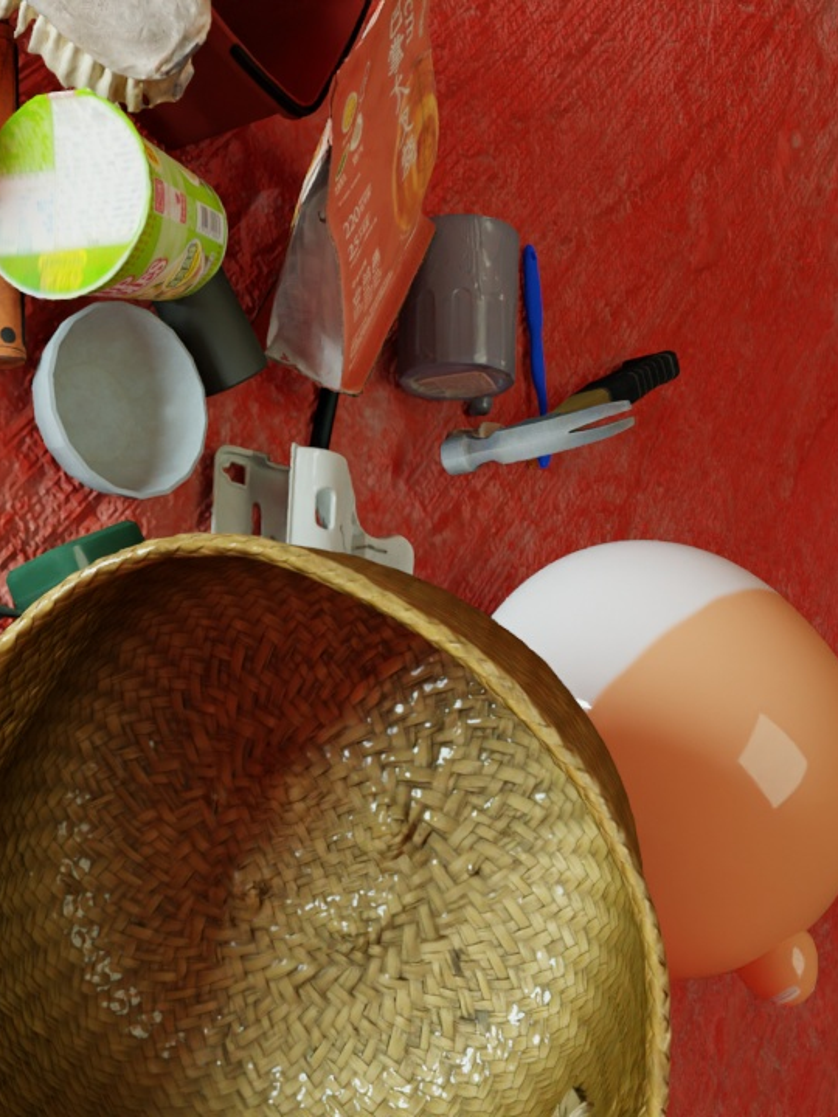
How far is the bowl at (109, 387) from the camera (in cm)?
76.3
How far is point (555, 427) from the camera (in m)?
1.020
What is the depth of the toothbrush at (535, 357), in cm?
108.6
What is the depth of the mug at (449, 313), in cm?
98.3
